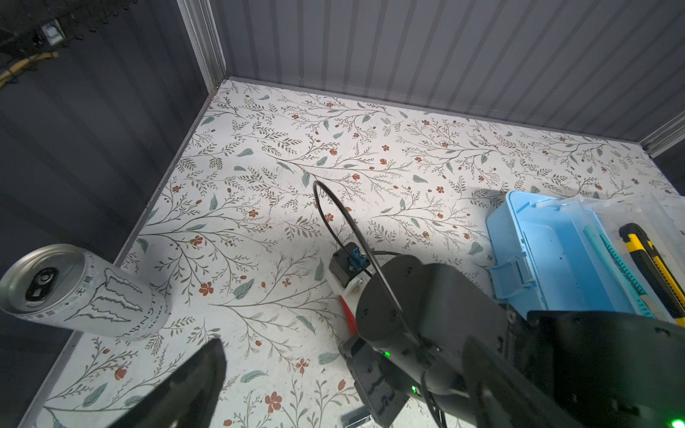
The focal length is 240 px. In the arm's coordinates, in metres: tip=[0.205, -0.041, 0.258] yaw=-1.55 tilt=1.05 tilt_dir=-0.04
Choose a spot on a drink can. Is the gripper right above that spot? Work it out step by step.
Drink can: pixel (81, 293)
Where the gripper would land: (319, 375)
Gap right in the image ≈ -0.198 m
Gap up in the image ≈ 0.050 m
Image right, in the arm's axes = (cos(yaw), sin(yaw)) = (cos(-1.55), sin(-1.55)) = (0.021, -1.000)
Image up, in the arm's axes = (-sin(yaw), cos(yaw)) = (1.000, 0.021)
Move = gap right × image right + gap up × image up = -0.198 × (0.021, -1.000) + 0.050 × (1.000, 0.021) = (0.046, 0.199) m
Goal = tip + move = (0.205, -0.041) + (0.046, 0.199) = (0.251, 0.158) m
Length of the move = √(0.046² + 0.199²) = 0.204 m
Lined up (within 0.02 m)? 0.204 ≥ 0.02, so no
